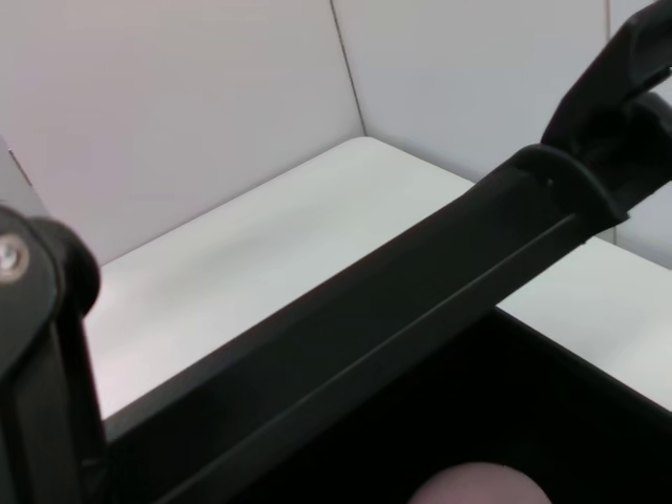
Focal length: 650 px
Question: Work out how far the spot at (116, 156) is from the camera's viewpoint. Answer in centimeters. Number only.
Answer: 77.4

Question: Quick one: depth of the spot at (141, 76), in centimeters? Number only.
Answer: 74.3

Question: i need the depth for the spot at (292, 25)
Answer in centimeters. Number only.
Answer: 80.5

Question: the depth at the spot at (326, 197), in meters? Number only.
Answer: 0.780

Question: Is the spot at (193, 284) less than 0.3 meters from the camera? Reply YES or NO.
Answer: NO

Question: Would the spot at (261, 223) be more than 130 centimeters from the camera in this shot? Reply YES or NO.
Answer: NO

